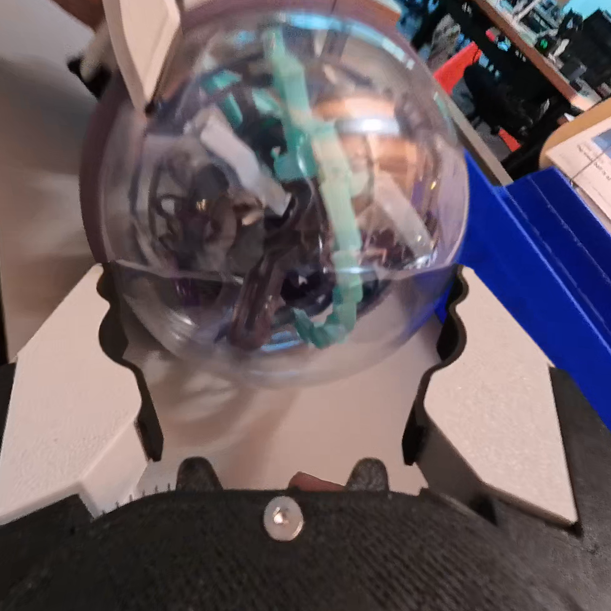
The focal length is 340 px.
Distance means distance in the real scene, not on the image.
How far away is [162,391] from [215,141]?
13.2 cm

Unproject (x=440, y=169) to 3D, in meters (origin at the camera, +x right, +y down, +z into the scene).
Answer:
(0.043, -0.046, 0.112)

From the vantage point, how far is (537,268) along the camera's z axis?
252mm

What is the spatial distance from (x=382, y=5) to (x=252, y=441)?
87.8 cm

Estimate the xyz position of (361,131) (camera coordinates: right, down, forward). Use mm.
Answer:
(16, -52, 98)

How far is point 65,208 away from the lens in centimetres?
18.6

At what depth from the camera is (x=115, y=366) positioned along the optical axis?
77 mm

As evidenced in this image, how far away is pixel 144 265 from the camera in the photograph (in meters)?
0.11

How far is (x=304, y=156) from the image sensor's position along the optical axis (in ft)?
0.31

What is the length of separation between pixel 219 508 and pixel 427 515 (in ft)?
0.10

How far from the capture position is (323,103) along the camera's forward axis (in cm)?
9.5

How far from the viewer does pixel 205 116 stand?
9.4cm

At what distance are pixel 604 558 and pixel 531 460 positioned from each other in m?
0.01

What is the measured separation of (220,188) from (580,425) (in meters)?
0.10

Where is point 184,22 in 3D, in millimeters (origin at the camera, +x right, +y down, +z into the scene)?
(-37, -86, 94)

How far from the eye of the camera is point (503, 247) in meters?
0.27

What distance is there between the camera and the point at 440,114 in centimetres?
11.3
